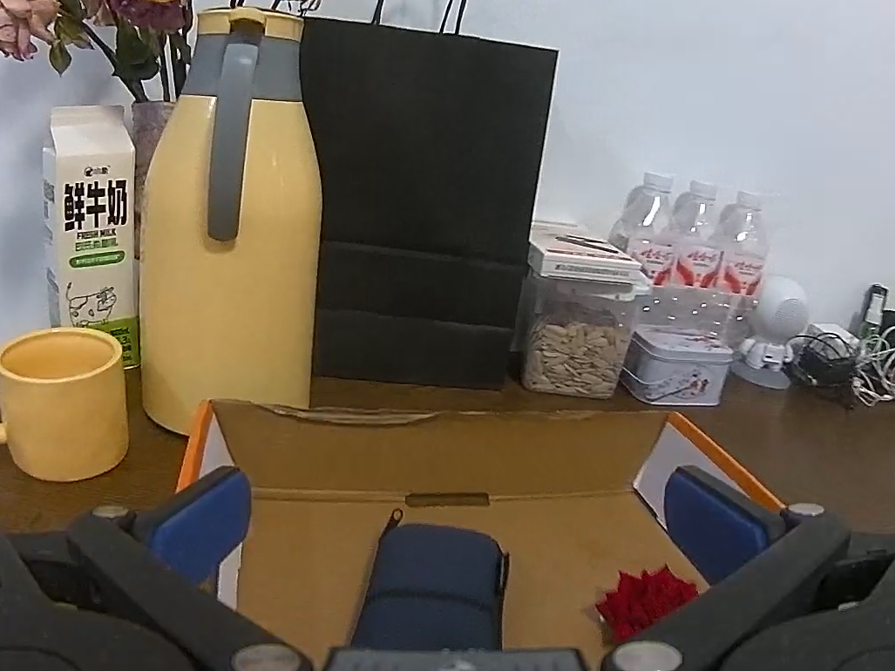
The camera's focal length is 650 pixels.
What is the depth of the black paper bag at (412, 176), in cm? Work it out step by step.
Real size: about 32.7 cm
Edge pixels: (384, 381), (432, 32)
Size in pixels = sqrt((432 - 384)^2 + (381 - 32)^2) = 352 px
Depth = focal length * real size / size in pixels = 650 * 32.7 / 352 = 60.4 cm
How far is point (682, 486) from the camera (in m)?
0.13
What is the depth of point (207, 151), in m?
0.40
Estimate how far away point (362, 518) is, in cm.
40.5
